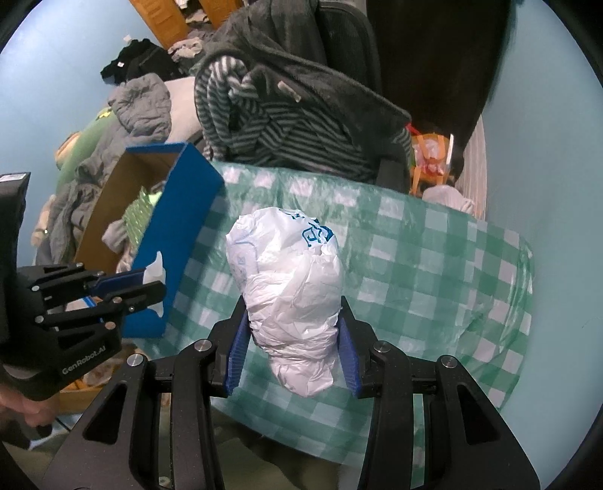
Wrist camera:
Is the separation between the spot at pixel <435, 75> and the camera under 10 in?
No
What is the true 3D distance from the spot at pixel <452, 236> to the spot at pixel <317, 109> in inches?
About 14.9 in
Can you tell if the spot at pixel <452, 236> is more than 6.1 in away from the camera?
Yes
Could you check which is nearer to the camera, the spot at pixel <377, 299> or the spot at pixel <317, 109>?
The spot at pixel <377, 299>
